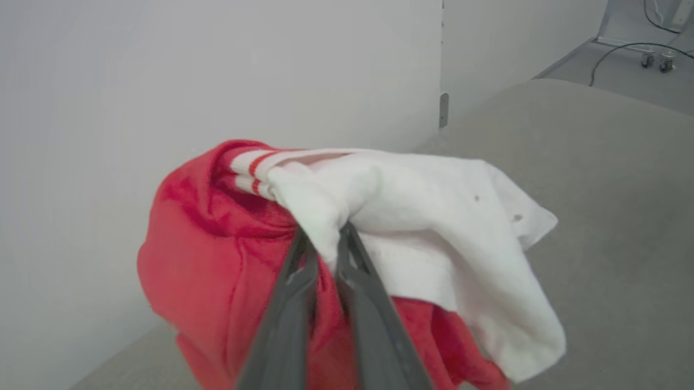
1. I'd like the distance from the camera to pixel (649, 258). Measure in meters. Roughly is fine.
approximately 0.33 m
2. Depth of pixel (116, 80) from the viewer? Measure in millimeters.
approximately 322 mm
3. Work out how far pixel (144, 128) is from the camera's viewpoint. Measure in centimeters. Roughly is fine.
approximately 37 cm
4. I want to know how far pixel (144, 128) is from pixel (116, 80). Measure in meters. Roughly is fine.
approximately 0.07 m
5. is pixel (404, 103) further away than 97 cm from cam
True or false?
false
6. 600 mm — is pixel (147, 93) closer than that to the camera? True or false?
true
